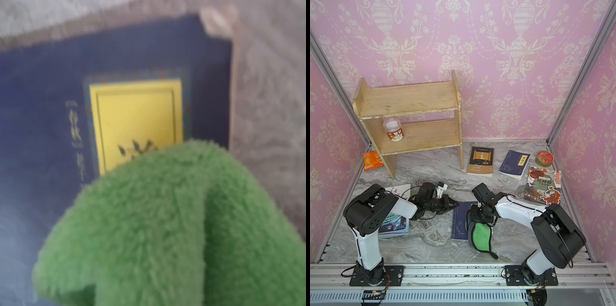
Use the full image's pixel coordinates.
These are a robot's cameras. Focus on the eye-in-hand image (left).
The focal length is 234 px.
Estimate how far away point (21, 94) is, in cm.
9.4
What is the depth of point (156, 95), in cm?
7.7
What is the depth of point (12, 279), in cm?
13.9
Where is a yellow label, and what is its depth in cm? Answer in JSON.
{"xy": [136, 118], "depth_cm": 8.1}
